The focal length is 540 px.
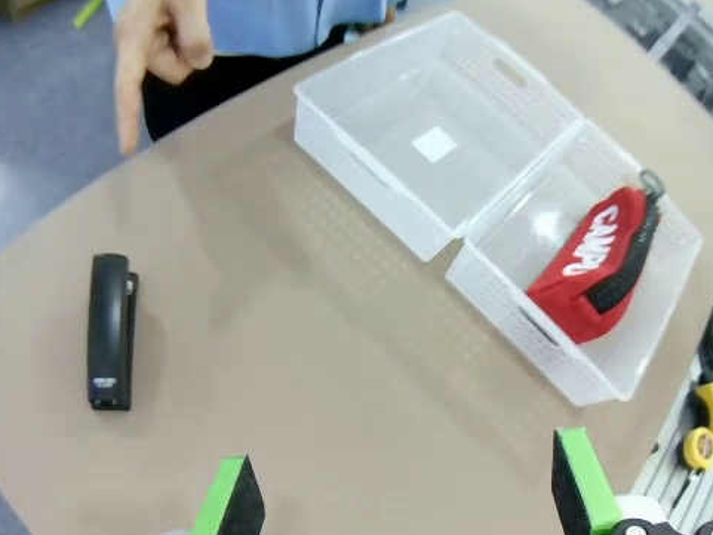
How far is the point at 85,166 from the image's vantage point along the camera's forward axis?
4.866 feet

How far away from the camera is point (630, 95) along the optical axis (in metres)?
0.81

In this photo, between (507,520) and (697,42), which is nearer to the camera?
(507,520)

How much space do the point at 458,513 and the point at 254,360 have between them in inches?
8.66

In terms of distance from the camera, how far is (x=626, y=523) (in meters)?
0.09

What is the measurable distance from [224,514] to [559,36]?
92.7 centimetres

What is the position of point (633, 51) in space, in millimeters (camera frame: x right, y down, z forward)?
(535, -430, 896)

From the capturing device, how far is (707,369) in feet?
2.47

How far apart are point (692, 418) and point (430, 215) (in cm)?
58.6

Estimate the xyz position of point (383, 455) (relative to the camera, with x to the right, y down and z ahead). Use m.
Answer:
(0.022, 0.157, 0.431)

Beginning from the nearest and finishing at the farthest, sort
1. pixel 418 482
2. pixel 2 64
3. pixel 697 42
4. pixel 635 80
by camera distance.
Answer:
pixel 418 482 → pixel 635 80 → pixel 2 64 → pixel 697 42

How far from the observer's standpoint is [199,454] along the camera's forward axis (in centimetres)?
39.3

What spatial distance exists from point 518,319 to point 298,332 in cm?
20.1

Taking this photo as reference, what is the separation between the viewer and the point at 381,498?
41.4 cm

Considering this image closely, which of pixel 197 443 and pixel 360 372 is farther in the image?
pixel 360 372

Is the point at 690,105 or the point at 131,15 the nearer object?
the point at 131,15

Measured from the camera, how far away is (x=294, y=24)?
64.8 cm

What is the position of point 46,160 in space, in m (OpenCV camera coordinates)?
(-0.957, -0.343, 1.457)

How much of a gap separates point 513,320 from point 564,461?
38.5 centimetres

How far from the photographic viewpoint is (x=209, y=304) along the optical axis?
45.2cm

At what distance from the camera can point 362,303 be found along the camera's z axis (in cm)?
49.2

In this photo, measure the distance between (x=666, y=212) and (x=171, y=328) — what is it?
0.58m

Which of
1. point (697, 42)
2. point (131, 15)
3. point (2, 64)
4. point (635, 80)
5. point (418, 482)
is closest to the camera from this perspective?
point (131, 15)
